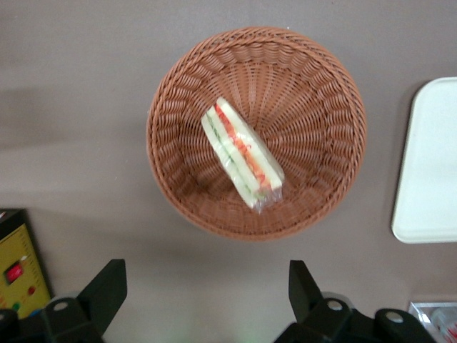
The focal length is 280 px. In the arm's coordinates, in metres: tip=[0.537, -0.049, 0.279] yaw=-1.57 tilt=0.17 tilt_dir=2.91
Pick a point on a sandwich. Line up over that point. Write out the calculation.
Sandwich: at (243, 161)
Spot straight below the gripper: (225, 168)
Error right in the image ≈ 0.022 m
Error up in the image ≈ 0.010 m
Image right, in the arm's axes = (cos(yaw), sin(yaw)) = (cos(-1.57), sin(-1.57)) = (0.001, -1.000)
Image up, in the arm's axes = (-sin(yaw), cos(yaw)) = (1.000, 0.001)
Move = error right * image right + error up * image up = 0.022 * (0.001, -1.000) + 0.010 * (1.000, 0.001) = (0.010, -0.022) m
Target = tip + move = (0.537, -0.049) + (0.010, -0.022) = (0.547, -0.071) m
Distance to move = sqrt(0.010^2 + (-0.022)^2) = 0.024 m
Lined up before moving (within 0.02 m)? 0.024 >= 0.02, so no
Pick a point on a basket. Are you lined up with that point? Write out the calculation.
Basket: at (314, 108)
Spot straight below the gripper: (225, 168)
Error right in the image ≈ 0.124 m
Error up in the image ≈ 0.064 m
Image right, in the arm's axes = (cos(yaw), sin(yaw)) = (cos(-1.57), sin(-1.57)) = (0.001, -1.000)
Image up, in the arm's axes = (-sin(yaw), cos(yaw)) = (1.000, 0.001)
Move = error right * image right + error up * image up = 0.124 * (0.001, -1.000) + 0.064 * (1.000, 0.001) = (0.064, -0.124) m
Target = tip + move = (0.537, -0.049) + (0.064, -0.124) = (0.601, -0.173) m
Distance to move = sqrt(0.064^2 + (-0.124)^2) = 0.140 m
Lined up (within 0.02 m)? 0.140 >= 0.02, so no
